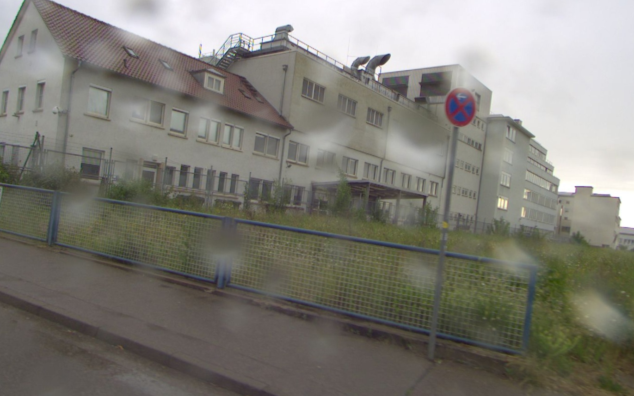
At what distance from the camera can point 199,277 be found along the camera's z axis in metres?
7.12

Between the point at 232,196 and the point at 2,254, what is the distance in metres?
23.0

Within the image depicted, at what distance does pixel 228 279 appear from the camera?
23.3 feet

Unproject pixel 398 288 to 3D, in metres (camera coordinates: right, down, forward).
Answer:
(1.10, 1.18, 6.23)

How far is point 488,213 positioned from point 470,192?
13.7 feet

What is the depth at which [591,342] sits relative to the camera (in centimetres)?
625

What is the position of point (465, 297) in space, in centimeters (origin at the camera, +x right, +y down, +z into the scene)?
(179, 116, 558)

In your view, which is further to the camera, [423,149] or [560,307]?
[423,149]

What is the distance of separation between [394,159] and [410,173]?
13.2 feet

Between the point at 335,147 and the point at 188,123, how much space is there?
14.9 m

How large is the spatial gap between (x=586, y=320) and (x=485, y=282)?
195cm

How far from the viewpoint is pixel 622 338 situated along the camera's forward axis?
20.3 feet

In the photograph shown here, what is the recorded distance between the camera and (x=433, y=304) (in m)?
5.99

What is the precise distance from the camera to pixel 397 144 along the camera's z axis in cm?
4680

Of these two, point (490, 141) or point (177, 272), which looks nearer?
point (177, 272)

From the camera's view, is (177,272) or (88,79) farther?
(88,79)

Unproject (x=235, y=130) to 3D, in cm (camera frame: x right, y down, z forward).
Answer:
(-545, -435, 3013)

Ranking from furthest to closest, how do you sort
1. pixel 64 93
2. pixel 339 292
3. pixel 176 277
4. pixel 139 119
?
pixel 139 119 > pixel 64 93 > pixel 176 277 > pixel 339 292

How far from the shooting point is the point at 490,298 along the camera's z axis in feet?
20.2

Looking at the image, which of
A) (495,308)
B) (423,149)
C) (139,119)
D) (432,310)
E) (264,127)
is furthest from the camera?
(423,149)

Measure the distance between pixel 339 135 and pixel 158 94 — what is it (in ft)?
57.0

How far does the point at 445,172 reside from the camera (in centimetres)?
5628

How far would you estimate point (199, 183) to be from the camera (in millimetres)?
28312
